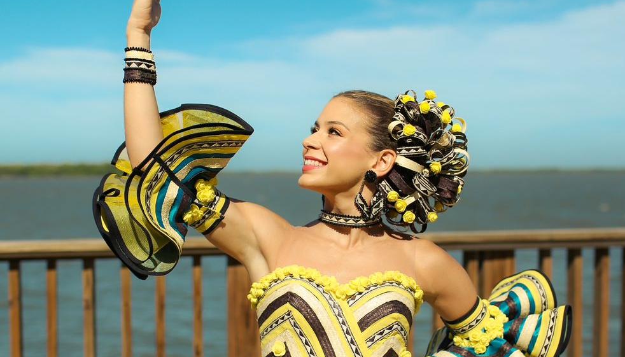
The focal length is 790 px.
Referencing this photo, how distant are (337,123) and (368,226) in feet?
0.79

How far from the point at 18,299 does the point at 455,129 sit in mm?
1709

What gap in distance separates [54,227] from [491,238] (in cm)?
3068

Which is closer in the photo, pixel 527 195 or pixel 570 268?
pixel 570 268

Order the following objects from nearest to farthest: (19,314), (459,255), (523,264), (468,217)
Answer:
(19,314) < (459,255) < (523,264) < (468,217)

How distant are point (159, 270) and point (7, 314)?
9.44 meters

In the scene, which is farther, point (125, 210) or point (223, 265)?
point (223, 265)

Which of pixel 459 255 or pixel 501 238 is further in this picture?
pixel 459 255

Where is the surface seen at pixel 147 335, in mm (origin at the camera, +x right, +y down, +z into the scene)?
(-1784, 1702, 8620)

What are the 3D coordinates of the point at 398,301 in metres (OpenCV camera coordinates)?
(0.18, 0.26, 1.64)

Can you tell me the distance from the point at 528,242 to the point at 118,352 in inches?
241

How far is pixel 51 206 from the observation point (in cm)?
5160

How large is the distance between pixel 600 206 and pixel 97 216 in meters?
48.6

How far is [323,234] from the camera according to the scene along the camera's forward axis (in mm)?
1741

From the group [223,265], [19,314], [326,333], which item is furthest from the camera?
[223,265]

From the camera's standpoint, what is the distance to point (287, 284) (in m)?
1.62

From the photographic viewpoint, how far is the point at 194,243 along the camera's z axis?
8.91 feet

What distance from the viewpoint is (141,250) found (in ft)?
5.33

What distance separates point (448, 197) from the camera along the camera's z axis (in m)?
1.74

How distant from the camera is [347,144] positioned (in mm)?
1675

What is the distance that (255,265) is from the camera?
1.75 metres

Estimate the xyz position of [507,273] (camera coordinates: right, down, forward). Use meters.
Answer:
(0.72, 0.35, 2.89)

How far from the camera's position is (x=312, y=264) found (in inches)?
66.0
